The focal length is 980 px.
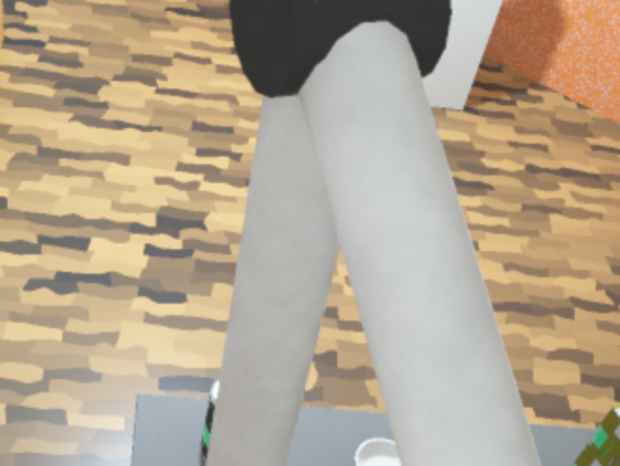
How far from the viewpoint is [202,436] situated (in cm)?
129.4

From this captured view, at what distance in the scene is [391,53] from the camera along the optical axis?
1.966 ft

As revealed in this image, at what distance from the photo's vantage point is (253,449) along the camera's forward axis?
0.876 metres

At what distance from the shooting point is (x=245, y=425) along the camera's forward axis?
0.855 meters

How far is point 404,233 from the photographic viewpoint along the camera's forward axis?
56.1 cm

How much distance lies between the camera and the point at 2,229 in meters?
2.526
